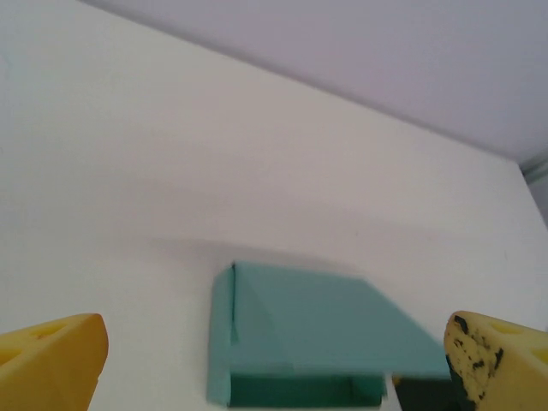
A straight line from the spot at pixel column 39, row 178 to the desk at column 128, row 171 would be 76 millimeters long.
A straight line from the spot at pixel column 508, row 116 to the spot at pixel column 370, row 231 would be 379 millimeters long.
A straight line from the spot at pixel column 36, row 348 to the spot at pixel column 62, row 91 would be 356 millimeters long.
